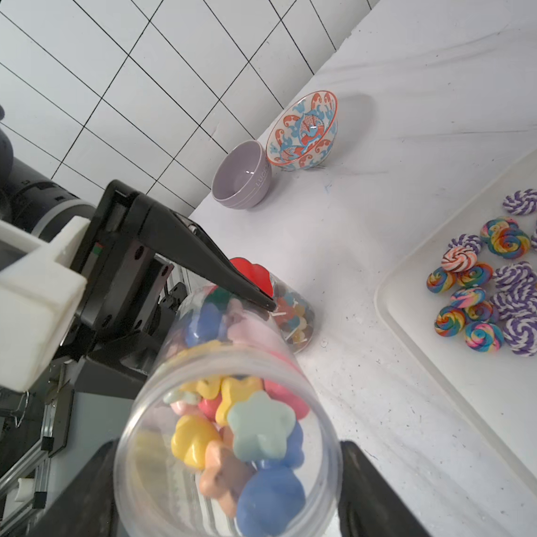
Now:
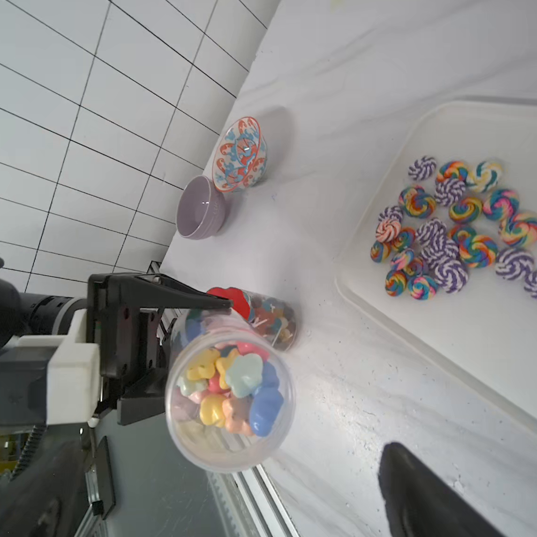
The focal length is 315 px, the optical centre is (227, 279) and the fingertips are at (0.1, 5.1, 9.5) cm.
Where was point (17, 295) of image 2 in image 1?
[9, 155]
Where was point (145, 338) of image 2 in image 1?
[146, 291]
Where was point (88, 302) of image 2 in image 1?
[97, 213]
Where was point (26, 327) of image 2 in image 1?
[6, 204]
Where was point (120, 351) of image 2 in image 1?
[111, 296]
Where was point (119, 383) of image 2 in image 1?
[91, 335]
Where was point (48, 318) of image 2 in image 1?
[36, 208]
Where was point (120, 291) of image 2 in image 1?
[144, 219]
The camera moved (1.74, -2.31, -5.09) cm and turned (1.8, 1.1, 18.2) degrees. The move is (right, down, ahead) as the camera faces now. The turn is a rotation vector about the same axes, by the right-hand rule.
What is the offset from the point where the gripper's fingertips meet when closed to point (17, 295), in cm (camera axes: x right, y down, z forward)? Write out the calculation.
In image 1: (9, 155)
Lens distortion: small, but non-square pixels can throw off triangulation
Depth ≈ 24.0 cm
Right of the camera = (x − centre x) × depth ÷ focal length = (17 − 227) × 24.0 ÷ 315 = -16.0 cm
Down from the camera = (y − centre y) × depth ÷ focal length = (295 − 279) × 24.0 ÷ 315 = 1.2 cm
Offset = (right, down, depth) − fingertips = (-16.0, 1.2, 24.0) − (0.1, 5.1, 9.5) = (-16.1, -3.9, 14.5) cm
Between the fingers? no
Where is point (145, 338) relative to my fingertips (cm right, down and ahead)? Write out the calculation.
In image 1: (146, 291)
Lens distortion: small, but non-square pixels can throw off triangulation
Depth ≈ 26.2 cm
Right of the camera ≈ -6.8 cm
Down from the camera ≈ 4.5 cm
Offset = (right, down, depth) − fingertips = (-6.8, 4.5, 26.2) − (0.1, 5.1, 9.5) = (-6.9, -0.6, 16.7) cm
Between the fingers? no
